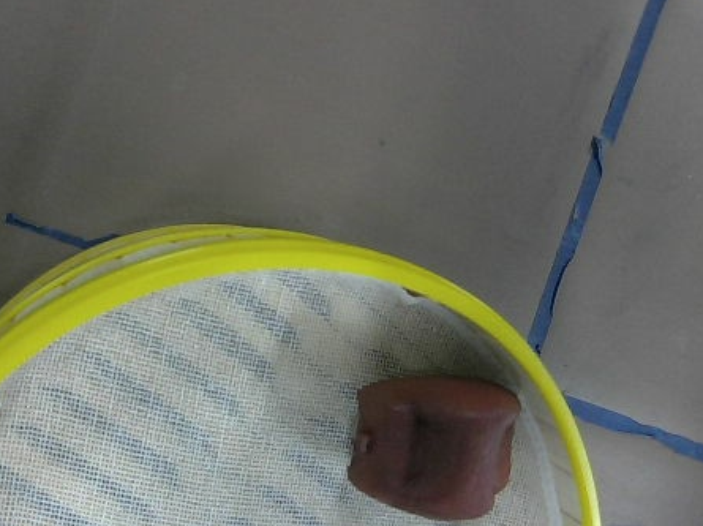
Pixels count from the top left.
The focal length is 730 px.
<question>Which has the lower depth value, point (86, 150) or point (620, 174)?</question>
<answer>point (86, 150)</answer>
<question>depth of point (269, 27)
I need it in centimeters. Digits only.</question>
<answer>31.0</answer>
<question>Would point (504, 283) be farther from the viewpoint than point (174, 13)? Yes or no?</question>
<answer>yes</answer>
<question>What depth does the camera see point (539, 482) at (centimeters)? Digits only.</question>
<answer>24.8</answer>
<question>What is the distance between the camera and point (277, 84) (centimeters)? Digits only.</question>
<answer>31.3</answer>
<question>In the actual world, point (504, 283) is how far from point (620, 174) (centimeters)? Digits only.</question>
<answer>8.5</answer>
